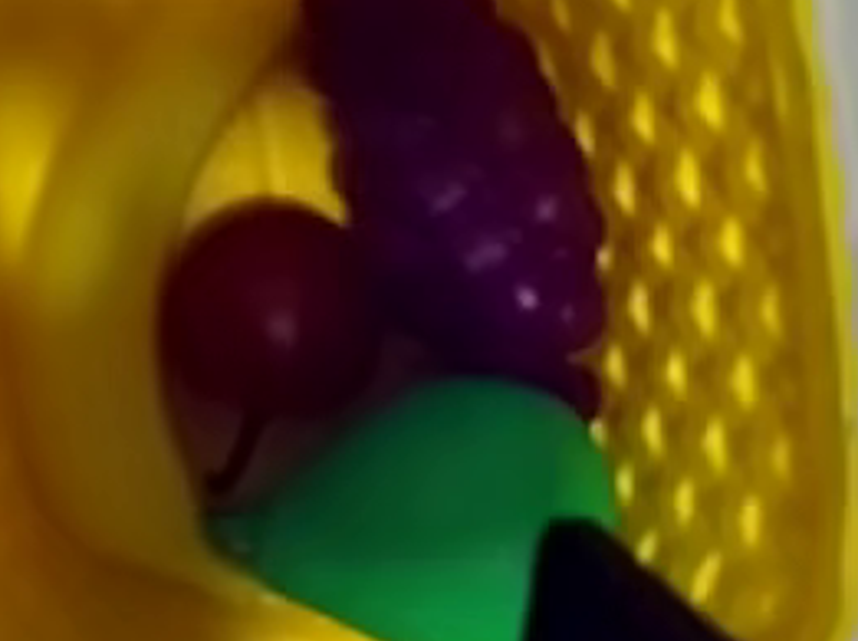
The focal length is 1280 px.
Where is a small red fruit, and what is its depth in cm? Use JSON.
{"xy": [264, 307], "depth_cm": 26.1}
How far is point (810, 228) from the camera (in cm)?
21.6
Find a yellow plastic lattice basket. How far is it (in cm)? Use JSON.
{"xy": [734, 93], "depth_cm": 23.3}
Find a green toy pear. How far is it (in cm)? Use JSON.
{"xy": [429, 527], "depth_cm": 25.0}
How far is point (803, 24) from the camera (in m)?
0.206
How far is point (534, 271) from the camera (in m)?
0.250
